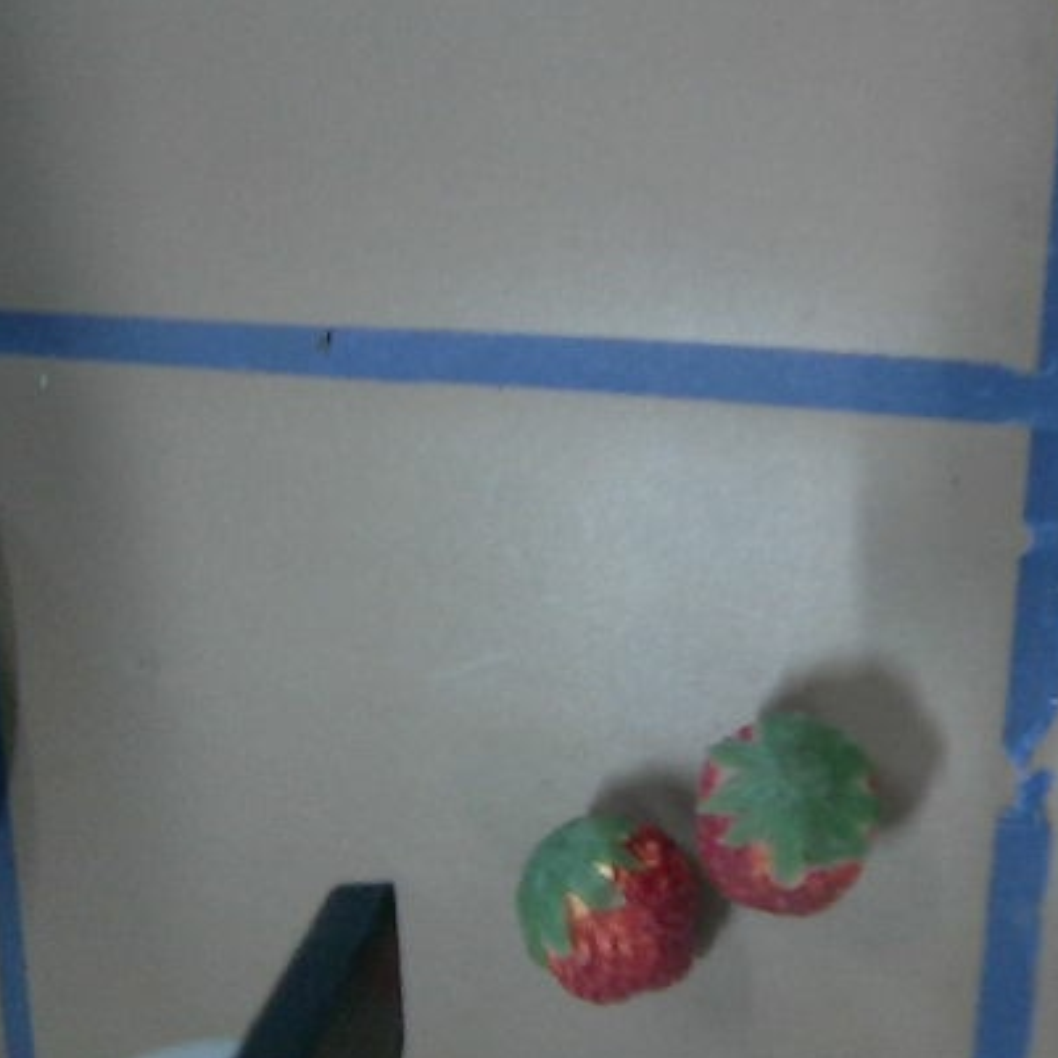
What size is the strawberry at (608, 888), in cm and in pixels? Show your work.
Real span ≈ 3.1 cm
Edges: (608, 816), (608, 1001)
Apparent span = 1001 − 816 = 185 px
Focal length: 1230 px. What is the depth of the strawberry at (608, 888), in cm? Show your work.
Distance from the camera = focal length × real span ÷ apparent span = 1230 × 3.1 ÷ 185 = 20.6 cm
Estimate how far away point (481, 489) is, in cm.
23.3
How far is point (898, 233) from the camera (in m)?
0.20
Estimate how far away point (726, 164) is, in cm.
20.5
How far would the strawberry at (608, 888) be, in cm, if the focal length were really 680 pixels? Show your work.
Distance from the camera = focal length × real span ÷ apparent span = 680 × 3.1 ÷ 185 = 11.4 cm
